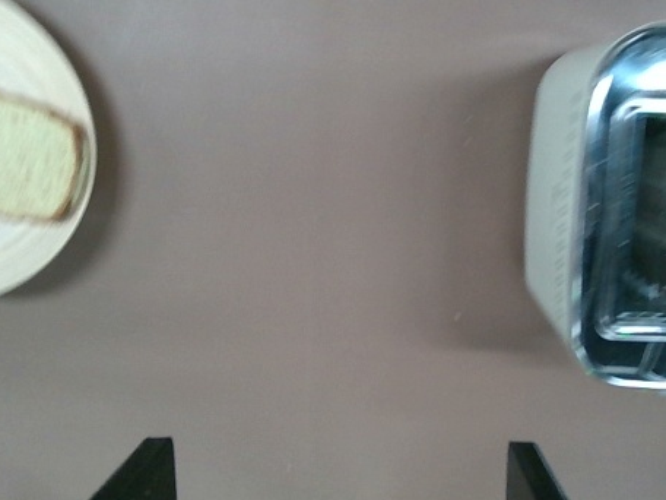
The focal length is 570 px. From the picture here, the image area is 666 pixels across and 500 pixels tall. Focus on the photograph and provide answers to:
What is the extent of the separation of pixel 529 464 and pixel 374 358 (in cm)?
47.4

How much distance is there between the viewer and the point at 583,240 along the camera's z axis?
1.211ft

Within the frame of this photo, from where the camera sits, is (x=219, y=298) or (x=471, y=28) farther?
(x=219, y=298)

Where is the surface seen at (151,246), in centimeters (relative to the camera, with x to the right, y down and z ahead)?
(-18.6, -0.4, 60.0)

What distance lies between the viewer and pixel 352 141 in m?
0.55

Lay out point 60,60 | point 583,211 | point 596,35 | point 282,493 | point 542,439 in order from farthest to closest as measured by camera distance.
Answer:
point 282,493
point 542,439
point 60,60
point 596,35
point 583,211

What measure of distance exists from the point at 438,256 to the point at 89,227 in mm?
361

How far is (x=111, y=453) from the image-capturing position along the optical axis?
663 millimetres

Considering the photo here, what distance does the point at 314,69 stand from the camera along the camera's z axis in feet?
1.76

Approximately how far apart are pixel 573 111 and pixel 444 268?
0.23 m

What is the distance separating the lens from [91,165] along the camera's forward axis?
1.909 feet

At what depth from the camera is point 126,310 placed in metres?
0.62

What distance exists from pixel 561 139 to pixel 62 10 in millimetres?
475

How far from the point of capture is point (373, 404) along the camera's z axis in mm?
611

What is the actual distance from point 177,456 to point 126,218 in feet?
0.90

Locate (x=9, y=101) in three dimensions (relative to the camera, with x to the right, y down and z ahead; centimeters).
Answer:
(-30.4, -14.0, 55.9)

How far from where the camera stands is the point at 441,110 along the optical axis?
53.2cm

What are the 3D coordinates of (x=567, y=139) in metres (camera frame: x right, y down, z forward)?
(0.168, -0.079, 0.390)

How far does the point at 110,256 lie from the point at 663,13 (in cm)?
59.0

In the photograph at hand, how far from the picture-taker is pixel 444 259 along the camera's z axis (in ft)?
1.85

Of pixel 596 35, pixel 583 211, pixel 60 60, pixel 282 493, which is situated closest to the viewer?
pixel 583 211

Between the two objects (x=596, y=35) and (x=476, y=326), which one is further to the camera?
(x=476, y=326)

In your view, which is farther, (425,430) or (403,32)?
(425,430)
